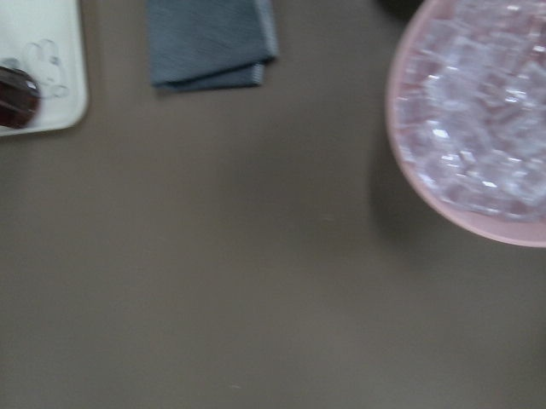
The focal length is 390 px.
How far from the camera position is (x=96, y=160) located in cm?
45.3

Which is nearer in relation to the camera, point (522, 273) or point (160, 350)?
point (522, 273)

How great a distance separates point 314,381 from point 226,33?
36.8 centimetres

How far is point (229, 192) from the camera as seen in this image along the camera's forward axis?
41.9 cm

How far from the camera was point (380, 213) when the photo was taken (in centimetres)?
38.4

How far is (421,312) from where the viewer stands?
1.266ft

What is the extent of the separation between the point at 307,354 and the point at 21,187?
39.6 centimetres

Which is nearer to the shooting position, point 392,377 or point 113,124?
point 392,377

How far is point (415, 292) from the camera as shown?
1.262 ft

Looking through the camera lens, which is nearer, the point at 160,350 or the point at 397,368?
the point at 397,368

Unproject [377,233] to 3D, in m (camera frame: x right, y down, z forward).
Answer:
(0.101, 0.029, 0.387)

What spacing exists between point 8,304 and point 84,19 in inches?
14.57

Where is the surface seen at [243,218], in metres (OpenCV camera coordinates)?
(-0.032, 0.016, 0.419)

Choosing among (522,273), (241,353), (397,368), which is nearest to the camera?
(522,273)

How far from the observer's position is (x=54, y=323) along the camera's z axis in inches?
19.56

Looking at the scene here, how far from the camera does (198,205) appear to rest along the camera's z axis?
0.43 metres

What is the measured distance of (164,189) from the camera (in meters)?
0.44

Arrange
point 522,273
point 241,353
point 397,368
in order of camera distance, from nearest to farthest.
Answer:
1. point 522,273
2. point 397,368
3. point 241,353

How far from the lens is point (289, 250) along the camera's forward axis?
0.41m

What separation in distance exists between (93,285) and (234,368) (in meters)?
0.20

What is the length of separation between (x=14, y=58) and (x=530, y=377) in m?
0.63

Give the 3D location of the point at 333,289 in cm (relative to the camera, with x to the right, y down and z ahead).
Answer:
(6.1, 8.8, 40.4)

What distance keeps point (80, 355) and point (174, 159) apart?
28.0cm
